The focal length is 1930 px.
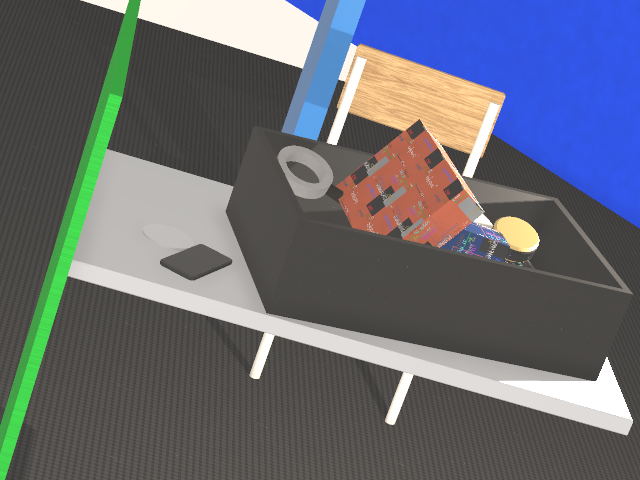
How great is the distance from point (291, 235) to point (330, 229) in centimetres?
6.2

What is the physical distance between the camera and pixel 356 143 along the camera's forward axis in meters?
7.237

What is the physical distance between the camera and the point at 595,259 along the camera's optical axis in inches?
131.54

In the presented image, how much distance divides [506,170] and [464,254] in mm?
4459

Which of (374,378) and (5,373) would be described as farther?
(374,378)

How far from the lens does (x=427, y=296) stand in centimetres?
313.4

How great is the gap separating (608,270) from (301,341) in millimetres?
567

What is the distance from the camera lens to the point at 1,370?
467.5 centimetres

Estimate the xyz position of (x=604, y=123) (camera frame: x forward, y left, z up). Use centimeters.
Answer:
(753.5, -111.3, 45.6)

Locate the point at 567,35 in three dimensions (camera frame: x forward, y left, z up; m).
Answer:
(7.662, -0.985, 0.814)

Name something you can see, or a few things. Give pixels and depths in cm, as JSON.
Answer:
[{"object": "can", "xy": [518, 238], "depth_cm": 334.2}, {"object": "phone", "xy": [196, 262], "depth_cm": 316.0}]

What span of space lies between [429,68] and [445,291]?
2114 millimetres

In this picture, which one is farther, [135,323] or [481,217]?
[135,323]

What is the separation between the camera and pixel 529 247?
3334mm

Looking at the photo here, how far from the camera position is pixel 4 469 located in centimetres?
315.2

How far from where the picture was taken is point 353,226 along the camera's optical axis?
3258 mm

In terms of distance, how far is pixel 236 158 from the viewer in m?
6.642

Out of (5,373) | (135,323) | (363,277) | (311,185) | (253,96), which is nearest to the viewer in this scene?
(363,277)
